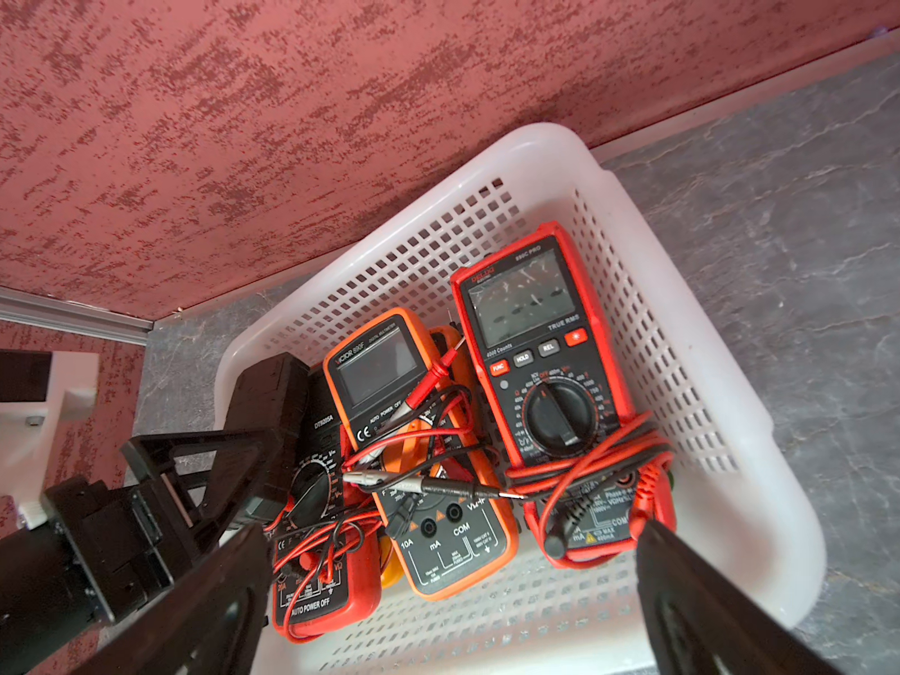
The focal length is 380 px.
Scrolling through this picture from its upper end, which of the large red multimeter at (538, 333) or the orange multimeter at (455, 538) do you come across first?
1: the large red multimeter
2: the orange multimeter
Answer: 1
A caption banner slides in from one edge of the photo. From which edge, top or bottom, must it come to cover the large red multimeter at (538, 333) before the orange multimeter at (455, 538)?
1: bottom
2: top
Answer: 2
